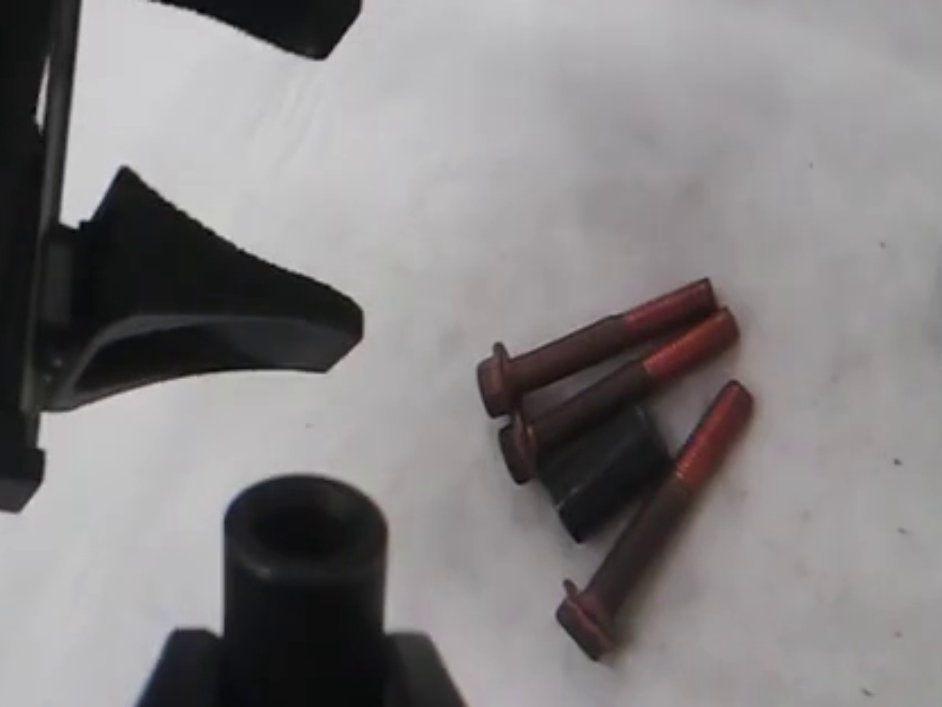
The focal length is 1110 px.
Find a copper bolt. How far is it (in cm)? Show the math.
Position in the image: (503, 377)
Opposite edges: (482, 388), (708, 279)
Size in pixels = √((708 - 482)² + (388 - 279)²) = 251 px
Actual size ≈ 6.9 cm
Depth = focal length · actual size / size in pixels = 1110 · 6.9 / 251 = 30.5 cm
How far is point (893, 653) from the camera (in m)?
0.266
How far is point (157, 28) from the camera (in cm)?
47.2
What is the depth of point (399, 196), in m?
0.381
